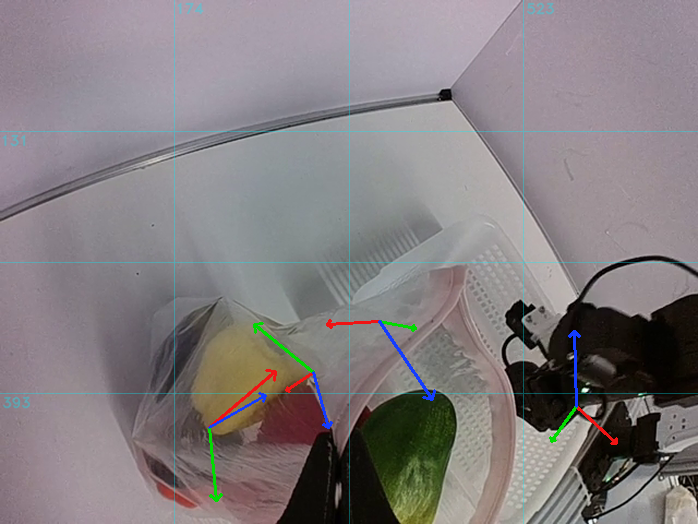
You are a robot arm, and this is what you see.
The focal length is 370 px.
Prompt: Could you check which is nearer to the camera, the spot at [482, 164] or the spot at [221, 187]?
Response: The spot at [221, 187].

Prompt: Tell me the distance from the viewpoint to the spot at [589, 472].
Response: Approx. 18.6 inches.

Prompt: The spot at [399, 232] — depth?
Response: Approx. 21.2 inches.

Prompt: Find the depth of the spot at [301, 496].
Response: Approx. 2.5 inches.

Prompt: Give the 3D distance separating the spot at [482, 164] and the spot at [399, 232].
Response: Approx. 11.0 inches.

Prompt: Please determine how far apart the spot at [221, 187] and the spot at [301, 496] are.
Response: Approx. 17.9 inches.

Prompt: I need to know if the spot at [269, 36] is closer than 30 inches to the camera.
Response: Yes.

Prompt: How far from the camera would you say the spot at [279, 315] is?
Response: Approx. 17.0 inches.

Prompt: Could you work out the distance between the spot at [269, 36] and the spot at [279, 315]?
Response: Approx. 13.4 inches.

